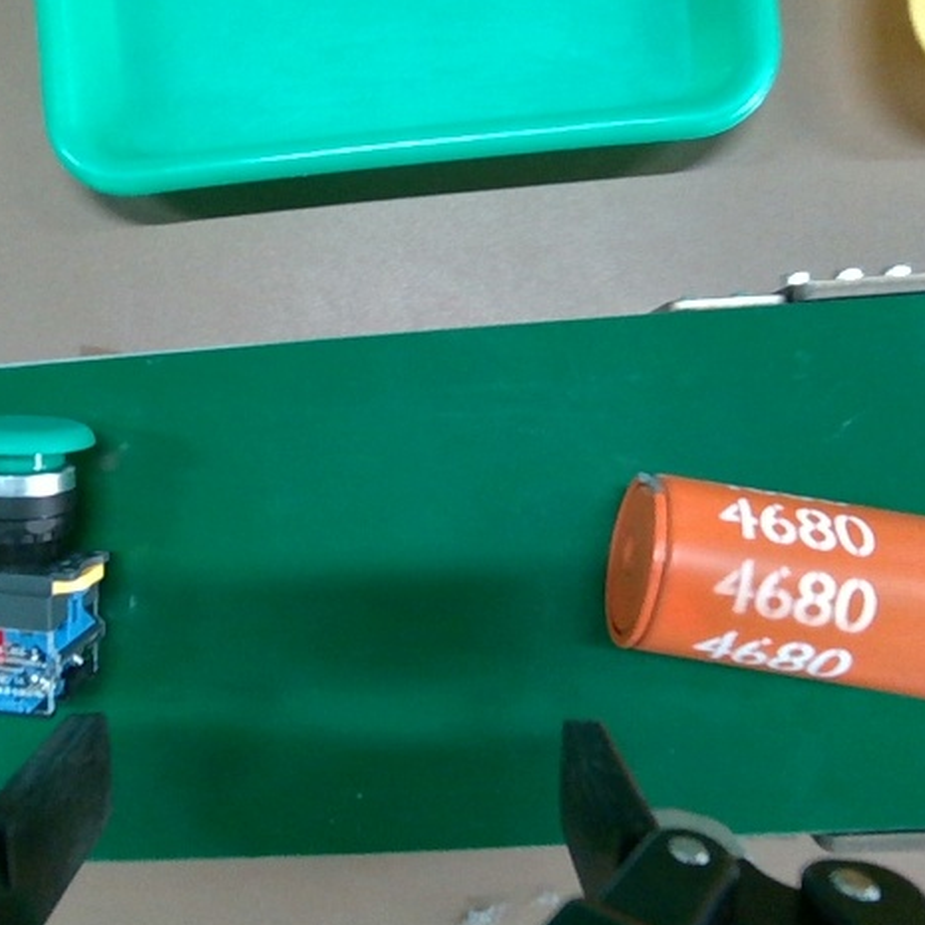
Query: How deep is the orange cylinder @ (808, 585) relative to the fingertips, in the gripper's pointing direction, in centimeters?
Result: 2.0 cm
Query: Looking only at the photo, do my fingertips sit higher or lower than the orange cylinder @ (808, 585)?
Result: lower
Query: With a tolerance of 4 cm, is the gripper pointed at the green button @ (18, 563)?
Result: no
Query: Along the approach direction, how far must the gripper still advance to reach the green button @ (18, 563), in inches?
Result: 1.8 in
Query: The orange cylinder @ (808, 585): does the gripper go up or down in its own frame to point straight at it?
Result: up
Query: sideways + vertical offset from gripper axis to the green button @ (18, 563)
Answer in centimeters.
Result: left by 8.9 cm, up by 2.7 cm
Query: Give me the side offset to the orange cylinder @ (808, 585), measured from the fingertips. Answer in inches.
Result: right by 4.3 in
